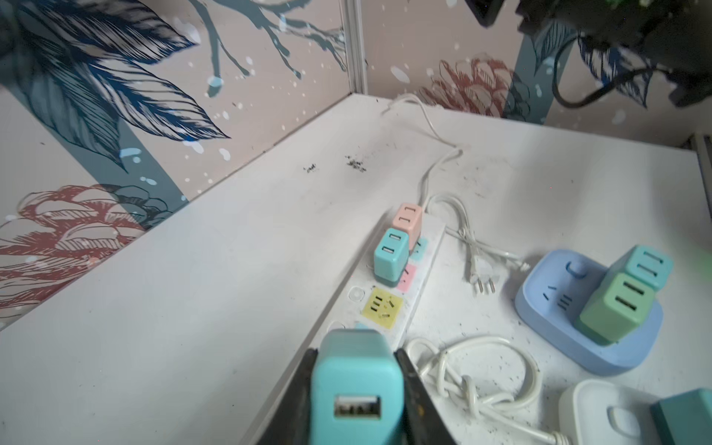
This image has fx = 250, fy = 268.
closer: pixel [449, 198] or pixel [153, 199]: pixel [449, 198]
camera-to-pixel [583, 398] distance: 7.7 inches
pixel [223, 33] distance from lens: 18.8 inches
